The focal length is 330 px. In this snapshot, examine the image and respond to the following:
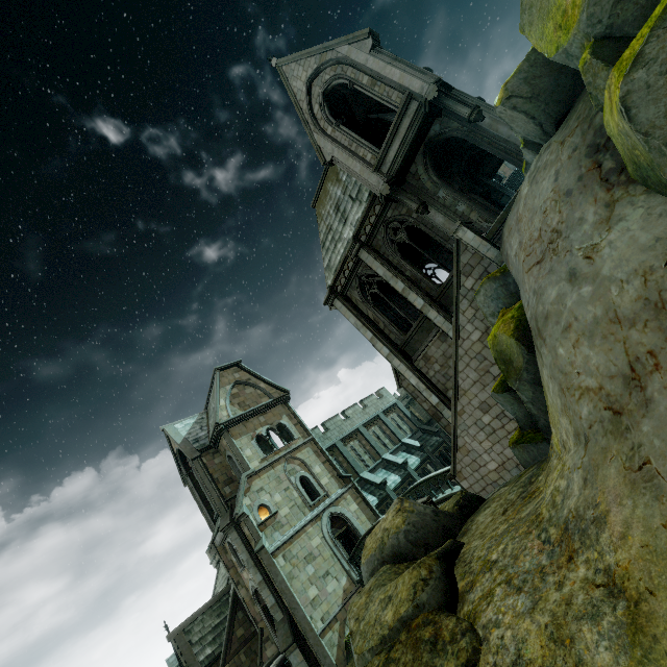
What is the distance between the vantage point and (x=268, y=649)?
824 inches

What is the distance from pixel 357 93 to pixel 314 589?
29074 mm

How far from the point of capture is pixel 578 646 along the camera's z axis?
3.22 metres

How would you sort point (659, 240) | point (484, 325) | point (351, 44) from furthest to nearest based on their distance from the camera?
point (351, 44), point (484, 325), point (659, 240)

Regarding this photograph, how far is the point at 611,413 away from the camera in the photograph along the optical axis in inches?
174

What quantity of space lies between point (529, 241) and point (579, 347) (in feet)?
10.8

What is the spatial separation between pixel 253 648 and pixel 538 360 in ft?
96.4

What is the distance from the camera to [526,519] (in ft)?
18.5

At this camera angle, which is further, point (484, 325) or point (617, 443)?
point (484, 325)

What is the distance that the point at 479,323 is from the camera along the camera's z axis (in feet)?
39.2

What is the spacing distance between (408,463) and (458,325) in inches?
794

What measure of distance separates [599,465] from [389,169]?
1367cm

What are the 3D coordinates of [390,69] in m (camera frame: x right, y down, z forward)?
(2.28, -10.60, 13.38)

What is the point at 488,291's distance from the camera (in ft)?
32.8

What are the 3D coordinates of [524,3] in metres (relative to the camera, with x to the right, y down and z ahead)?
(3.98, -6.86, 6.93)

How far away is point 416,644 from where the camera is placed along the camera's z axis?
4926 millimetres

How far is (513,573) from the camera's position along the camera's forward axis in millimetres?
4742

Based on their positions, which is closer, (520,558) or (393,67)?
(520,558)

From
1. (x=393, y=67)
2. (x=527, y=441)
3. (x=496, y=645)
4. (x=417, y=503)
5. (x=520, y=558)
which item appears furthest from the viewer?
(x=393, y=67)

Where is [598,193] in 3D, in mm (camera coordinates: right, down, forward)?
(4396, -2323, 5527)

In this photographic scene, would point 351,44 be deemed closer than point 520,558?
No

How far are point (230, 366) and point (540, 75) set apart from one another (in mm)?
25310

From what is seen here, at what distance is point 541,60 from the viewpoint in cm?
743
